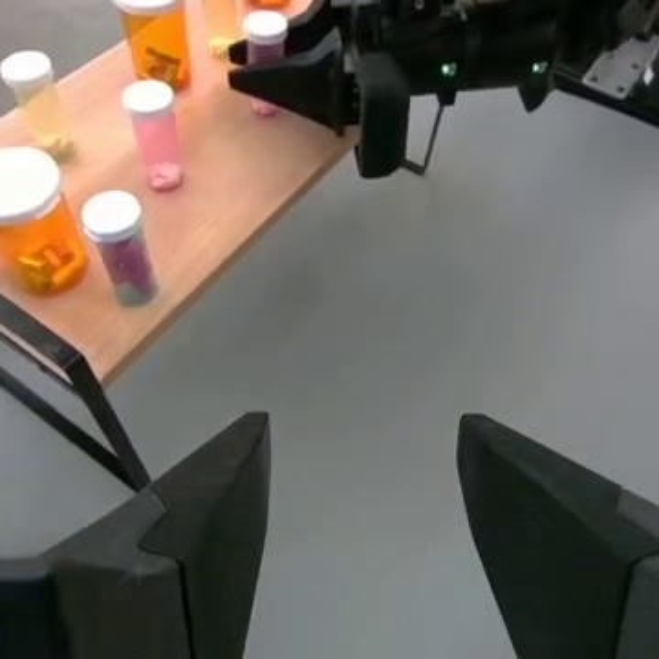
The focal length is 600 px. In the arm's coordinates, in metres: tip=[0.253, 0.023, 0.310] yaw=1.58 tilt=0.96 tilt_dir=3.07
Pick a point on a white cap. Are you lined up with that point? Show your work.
White cap: at (8, 183)
Going straight down, the gripper lands at: (272, 653)
Error right in the image ≈ -0.139 m
Error up in the image ≈ 0.164 m
Image right, in the arm's axes = (cos(yaw), sin(yaw)) = (cos(1.58), sin(1.58)) = (-0.009, 1.000)
Image up, in the arm's axes = (-sin(yaw), cos(yaw)) = (-1.000, -0.009)
Move = error right × image right + error up × image up = -0.139 × (-0.009, 1.000) + 0.164 × (-1.000, -0.009) = (-0.163, -0.140) m
Goal = tip + move = (0.253, 0.023) + (-0.163, -0.140) = (0.090, -0.117) m
Length of the move = √((-0.163)² + (-0.140)²) = 0.215 m
Lined up (within 0.02 m)? 0.215 ≥ 0.02, so no
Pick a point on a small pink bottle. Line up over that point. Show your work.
Small pink bottle: at (147, 97)
Going straight down, the gripper lands at: (272, 653)
Error right in the image ≈ -0.089 m
Error up in the image ≈ 0.237 m
Image right, in the arm's axes = (cos(yaw), sin(yaw)) = (cos(1.58), sin(1.58)) = (-0.009, 1.000)
Image up, in the arm's axes = (-sin(yaw), cos(yaw)) = (-1.000, -0.009)
Move = error right × image right + error up × image up = -0.089 × (-0.009, 1.000) + 0.237 × (-1.000, -0.009) = (-0.236, -0.091) m
Goal = tip + move = (0.253, 0.023) + (-0.236, -0.091) = (0.017, -0.068) m
Length of the move = √((-0.236)² + (-0.091)²) = 0.253 m
Lined up before moving (within 0.02 m)? 0.253 ≥ 0.02, so no
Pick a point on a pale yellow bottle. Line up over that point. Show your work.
Pale yellow bottle: at (24, 70)
Going straight down, the gripper lands at: (272, 653)
Error right in the image ≈ -0.159 m
Error up in the image ≈ 0.257 m
Image right, in the arm's axes = (cos(yaw), sin(yaw)) = (cos(1.58), sin(1.58)) = (-0.009, 1.000)
Image up, in the arm's axes = (-sin(yaw), cos(yaw)) = (-1.000, -0.009)
Move = error right × image right + error up × image up = -0.159 × (-0.009, 1.000) + 0.257 × (-1.000, -0.009) = (-0.256, -0.161) m
Goal = tip + move = (0.253, 0.023) + (-0.256, -0.161) = (-0.003, -0.138) m
Length of the move = √((-0.256)² + (-0.161)²) = 0.302 m
Lined up before moving (within 0.02 m)? 0.302 ≥ 0.02, so no
